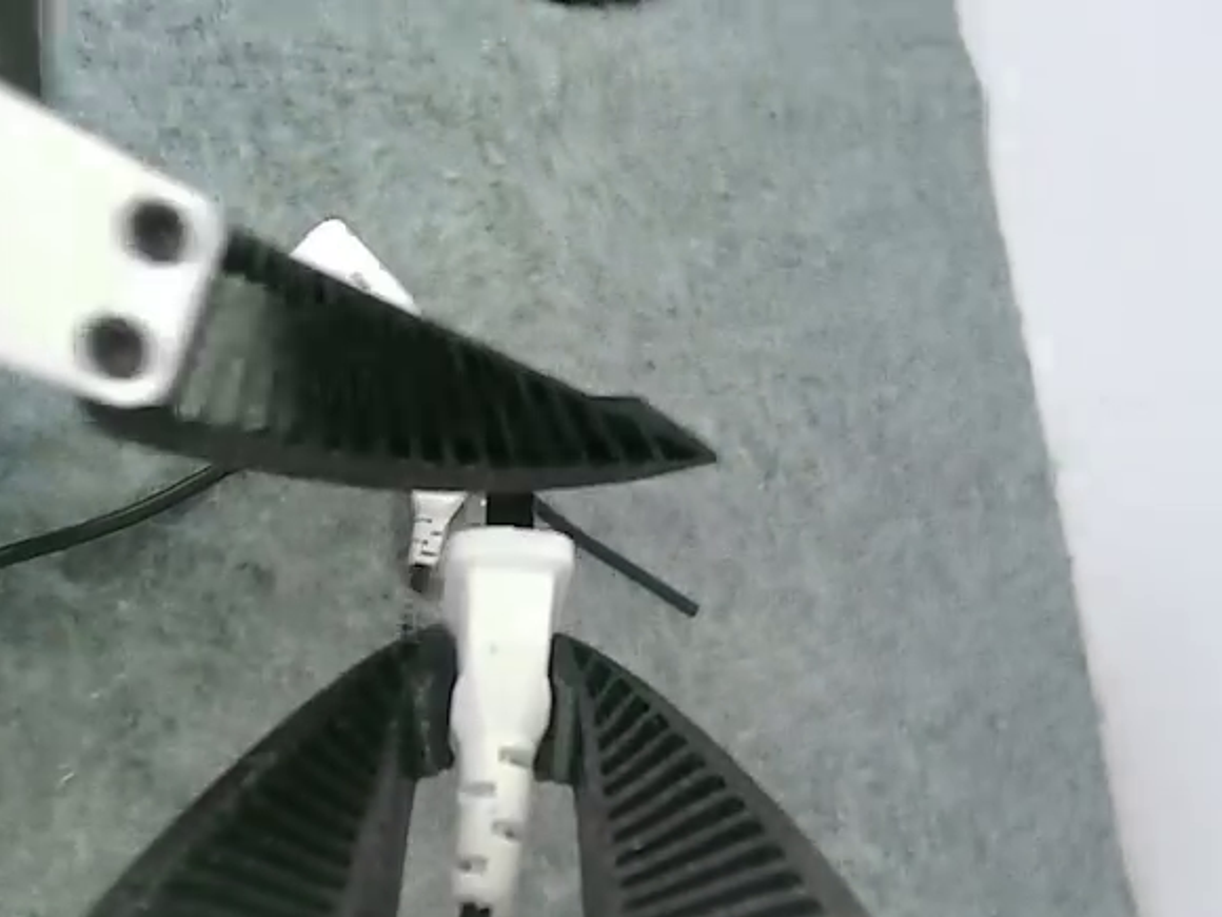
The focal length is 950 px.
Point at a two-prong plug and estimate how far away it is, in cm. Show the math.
Position in the image: (500, 633)
Opposite edges: (464, 904), (511, 527)
Size in the image = sqrt((511 - 464)^2 + (904 - 527)^2) = 380 px
True size: about 4.8 cm
Distance = focal length * true size / size in the image = 950 * 4.8 / 380 = 12.0 cm
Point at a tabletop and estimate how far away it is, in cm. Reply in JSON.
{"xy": [822, 319], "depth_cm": 41.7}
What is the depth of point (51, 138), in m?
0.072
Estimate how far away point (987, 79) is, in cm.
47.8
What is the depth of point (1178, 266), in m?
0.421
